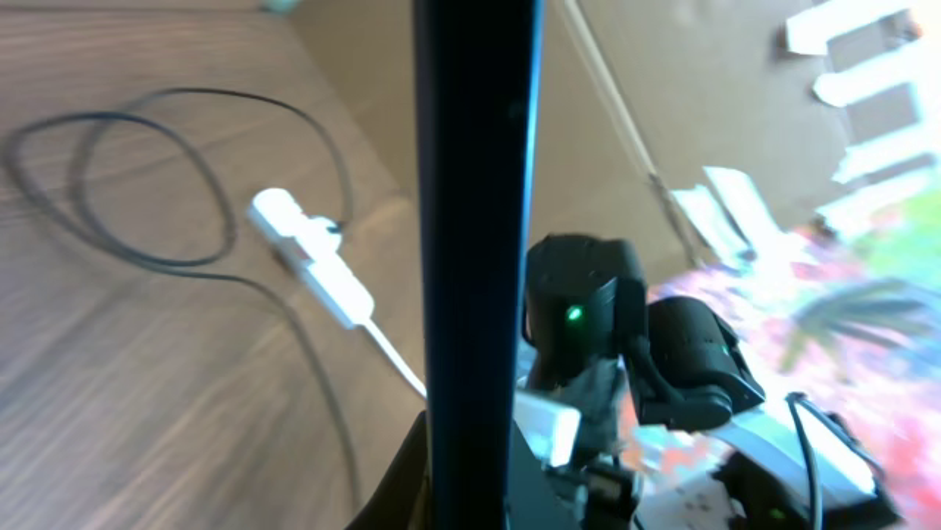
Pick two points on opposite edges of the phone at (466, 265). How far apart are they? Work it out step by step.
Real span ~ 1.1 cm
Edges: (422, 265), (524, 265)
Apparent span = 524 - 422 = 102 px
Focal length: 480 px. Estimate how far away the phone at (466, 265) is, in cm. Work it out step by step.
Depth = focal length * real span / apparent span = 480 * 1.1 / 102 = 5.2 cm
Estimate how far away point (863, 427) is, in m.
1.058
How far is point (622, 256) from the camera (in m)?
0.280
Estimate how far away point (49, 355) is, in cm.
35.0
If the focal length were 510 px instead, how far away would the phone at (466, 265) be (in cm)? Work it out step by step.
Depth = focal length * real span / apparent span = 510 * 1.1 / 102 = 5.5 cm
